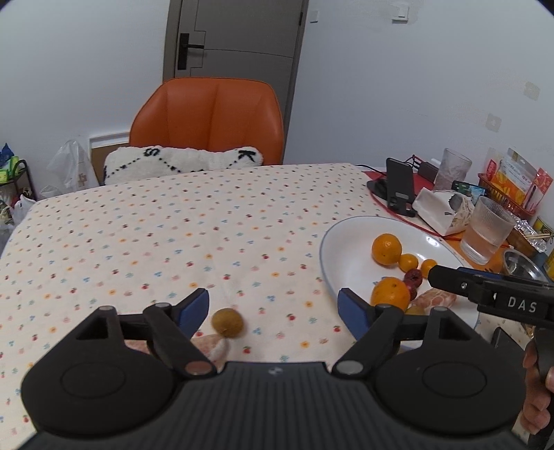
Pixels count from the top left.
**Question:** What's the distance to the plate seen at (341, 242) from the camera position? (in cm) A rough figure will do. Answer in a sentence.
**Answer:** Its depth is about 30 cm.

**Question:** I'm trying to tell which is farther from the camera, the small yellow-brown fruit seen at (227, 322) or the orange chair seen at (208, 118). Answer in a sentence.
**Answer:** I'd go with the orange chair.

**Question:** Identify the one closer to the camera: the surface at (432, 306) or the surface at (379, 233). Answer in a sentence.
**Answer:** The surface at (432, 306) is in front.

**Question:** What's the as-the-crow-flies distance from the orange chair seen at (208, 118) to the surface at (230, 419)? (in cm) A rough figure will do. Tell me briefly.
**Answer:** ~81 cm

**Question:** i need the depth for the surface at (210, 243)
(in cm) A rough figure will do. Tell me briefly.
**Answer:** Somewhere near 31 cm.

